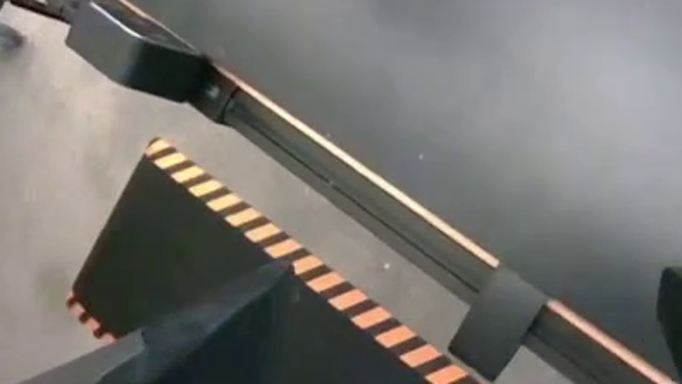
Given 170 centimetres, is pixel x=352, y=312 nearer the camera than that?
yes
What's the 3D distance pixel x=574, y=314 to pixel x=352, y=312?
98 centimetres
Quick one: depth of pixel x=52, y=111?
164 centimetres
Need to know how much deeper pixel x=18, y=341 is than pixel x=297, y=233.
36 centimetres
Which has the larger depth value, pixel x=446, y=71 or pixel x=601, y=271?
pixel x=446, y=71
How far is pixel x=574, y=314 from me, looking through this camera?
22 centimetres
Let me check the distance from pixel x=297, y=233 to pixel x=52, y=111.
84 centimetres
